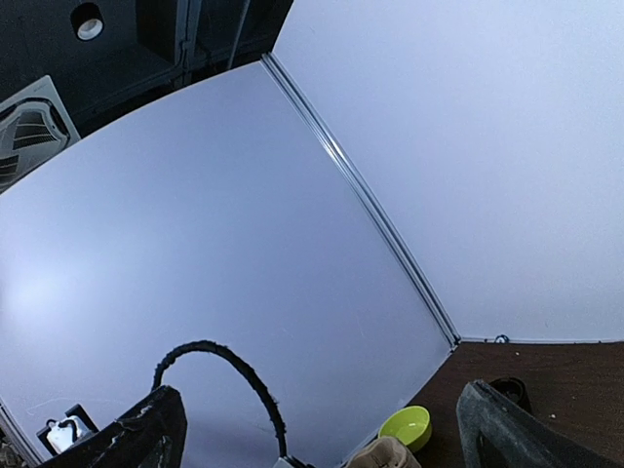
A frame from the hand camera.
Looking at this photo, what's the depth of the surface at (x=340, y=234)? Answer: About 79.7 cm
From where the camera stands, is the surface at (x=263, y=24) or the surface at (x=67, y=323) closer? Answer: The surface at (x=67, y=323)
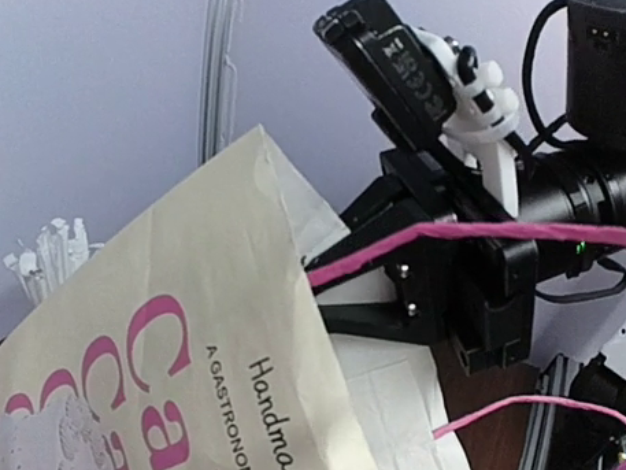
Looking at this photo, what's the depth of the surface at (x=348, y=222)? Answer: About 18.9 cm
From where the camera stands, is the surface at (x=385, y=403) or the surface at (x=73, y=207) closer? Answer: The surface at (x=385, y=403)
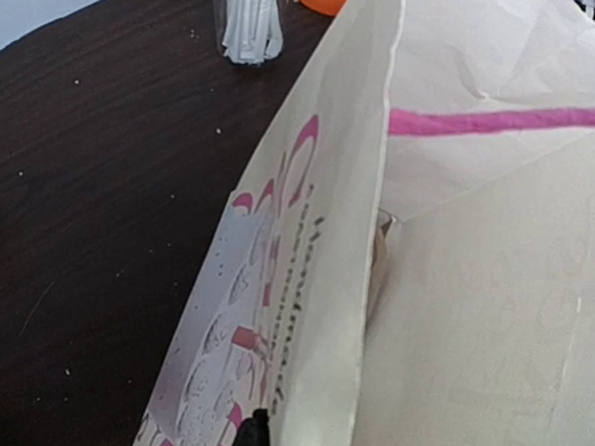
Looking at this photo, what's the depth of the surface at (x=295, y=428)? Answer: About 6.8 cm
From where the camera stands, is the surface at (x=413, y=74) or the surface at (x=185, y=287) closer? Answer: The surface at (x=413, y=74)
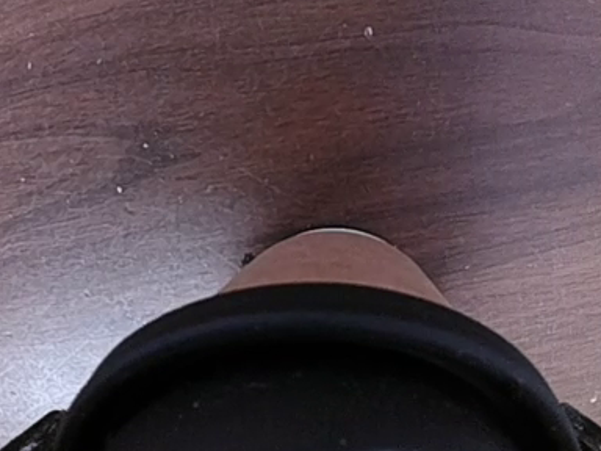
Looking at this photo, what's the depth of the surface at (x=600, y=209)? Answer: About 15.6 cm
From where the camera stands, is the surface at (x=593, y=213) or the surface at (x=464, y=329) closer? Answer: The surface at (x=464, y=329)
